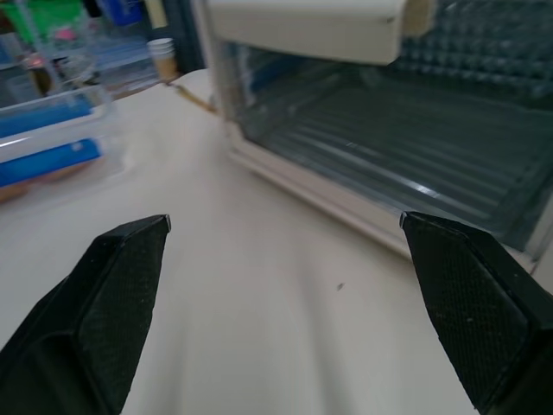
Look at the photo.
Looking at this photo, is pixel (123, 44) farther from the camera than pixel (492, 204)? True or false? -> True
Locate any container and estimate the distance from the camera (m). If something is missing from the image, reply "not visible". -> (53, 147), 0.328 metres
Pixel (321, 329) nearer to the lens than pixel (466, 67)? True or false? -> True
